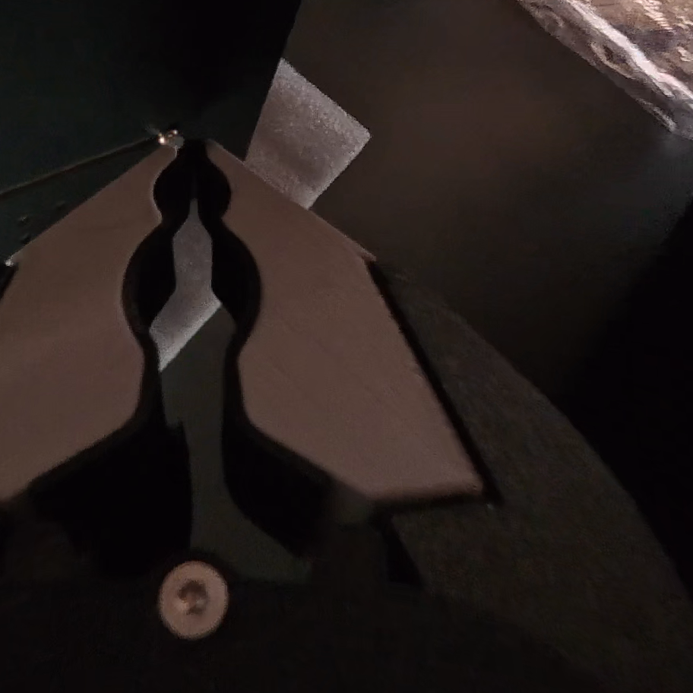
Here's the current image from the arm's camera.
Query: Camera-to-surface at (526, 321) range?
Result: 232 mm
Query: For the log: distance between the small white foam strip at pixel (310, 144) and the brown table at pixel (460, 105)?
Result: 73 mm
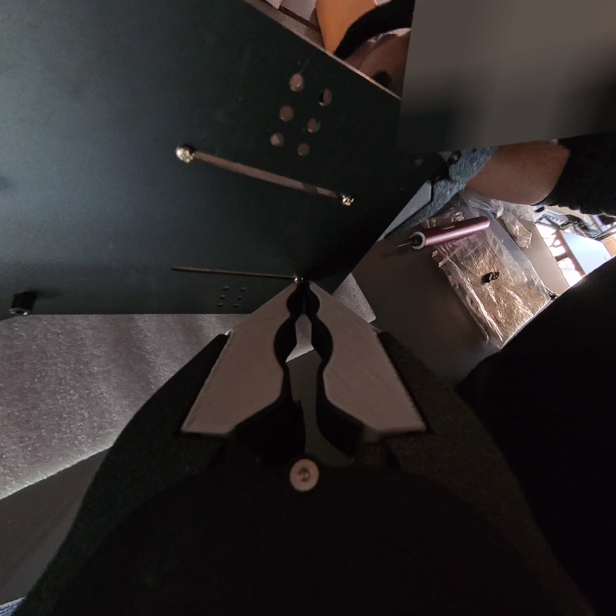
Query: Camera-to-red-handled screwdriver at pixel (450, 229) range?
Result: 303 mm
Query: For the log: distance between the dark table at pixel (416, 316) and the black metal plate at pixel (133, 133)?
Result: 240 mm
